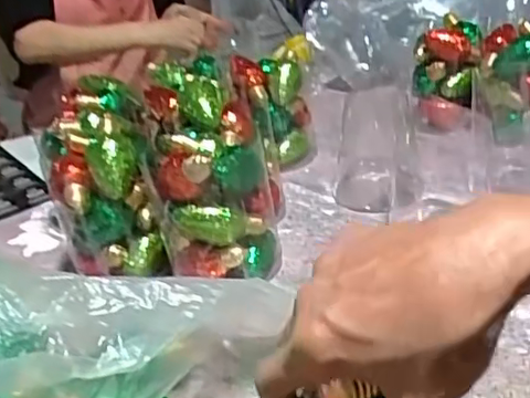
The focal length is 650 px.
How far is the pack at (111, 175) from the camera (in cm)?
86.8
